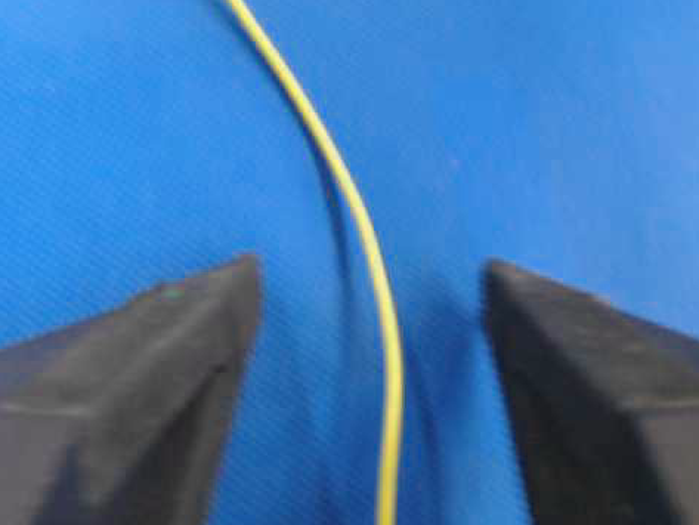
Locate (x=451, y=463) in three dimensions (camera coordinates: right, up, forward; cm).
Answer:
(1.6, -3.1, 14.6)

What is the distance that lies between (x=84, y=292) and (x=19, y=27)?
1.69 inches

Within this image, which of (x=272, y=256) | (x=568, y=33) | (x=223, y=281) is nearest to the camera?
(x=223, y=281)

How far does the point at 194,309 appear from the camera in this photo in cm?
11.5

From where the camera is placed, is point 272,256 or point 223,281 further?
point 272,256

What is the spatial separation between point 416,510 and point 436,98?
0.070 meters

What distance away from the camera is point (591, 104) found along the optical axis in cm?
17.4

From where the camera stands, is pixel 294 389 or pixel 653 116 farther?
pixel 653 116

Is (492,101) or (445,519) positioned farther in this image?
(492,101)

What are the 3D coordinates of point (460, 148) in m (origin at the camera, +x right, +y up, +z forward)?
(0.019, 0.020, 0.162)

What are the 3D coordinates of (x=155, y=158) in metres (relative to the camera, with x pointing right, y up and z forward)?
(-0.030, 0.016, 0.144)

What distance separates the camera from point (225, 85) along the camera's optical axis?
15.1 centimetres

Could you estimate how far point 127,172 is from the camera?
14.2 centimetres

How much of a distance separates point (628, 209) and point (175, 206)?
0.081m

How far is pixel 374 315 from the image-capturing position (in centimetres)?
14.9

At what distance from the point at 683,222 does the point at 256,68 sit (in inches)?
3.28

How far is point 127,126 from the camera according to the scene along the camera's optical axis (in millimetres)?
144

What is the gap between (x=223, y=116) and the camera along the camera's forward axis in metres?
0.149

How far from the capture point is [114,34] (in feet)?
0.485

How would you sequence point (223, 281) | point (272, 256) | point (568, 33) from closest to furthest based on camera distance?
1. point (223, 281)
2. point (272, 256)
3. point (568, 33)

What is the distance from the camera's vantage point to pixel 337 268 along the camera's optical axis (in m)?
0.149

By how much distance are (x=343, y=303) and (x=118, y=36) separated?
5.5cm
